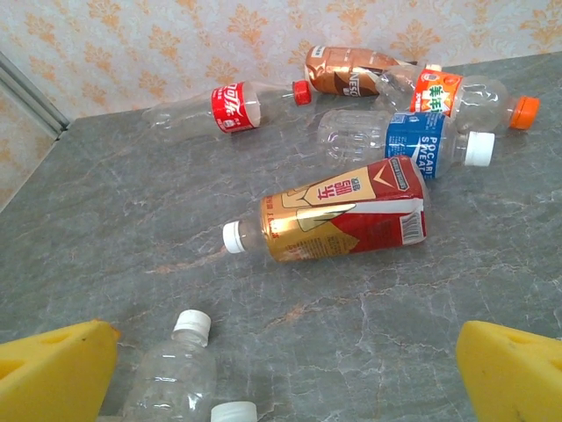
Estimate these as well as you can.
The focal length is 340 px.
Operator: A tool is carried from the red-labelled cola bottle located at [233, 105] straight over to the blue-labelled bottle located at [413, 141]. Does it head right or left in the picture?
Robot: Right
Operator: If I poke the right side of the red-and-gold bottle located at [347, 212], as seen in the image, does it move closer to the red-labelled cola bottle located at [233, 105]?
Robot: Yes
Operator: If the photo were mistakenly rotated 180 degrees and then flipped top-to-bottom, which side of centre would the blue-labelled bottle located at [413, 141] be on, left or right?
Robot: Left
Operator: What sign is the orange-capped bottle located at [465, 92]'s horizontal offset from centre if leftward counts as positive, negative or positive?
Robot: Negative
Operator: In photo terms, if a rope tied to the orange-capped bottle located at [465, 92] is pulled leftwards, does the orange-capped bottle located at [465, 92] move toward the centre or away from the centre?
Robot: Toward the centre
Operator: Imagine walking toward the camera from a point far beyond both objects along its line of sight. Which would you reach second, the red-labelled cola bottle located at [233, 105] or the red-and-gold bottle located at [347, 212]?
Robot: The red-and-gold bottle
